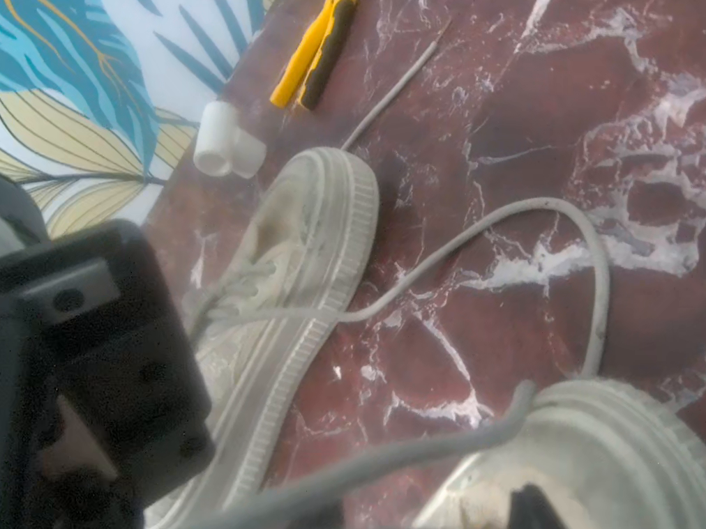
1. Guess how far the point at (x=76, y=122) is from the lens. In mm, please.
Roughly 653 mm
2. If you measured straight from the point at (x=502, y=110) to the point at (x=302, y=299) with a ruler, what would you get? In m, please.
Roughly 0.160 m
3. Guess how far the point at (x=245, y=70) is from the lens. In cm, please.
Roughly 61.6 cm
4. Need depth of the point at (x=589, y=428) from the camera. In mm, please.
Roughly 132 mm
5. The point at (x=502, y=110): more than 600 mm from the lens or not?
No
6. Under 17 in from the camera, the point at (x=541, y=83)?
Yes
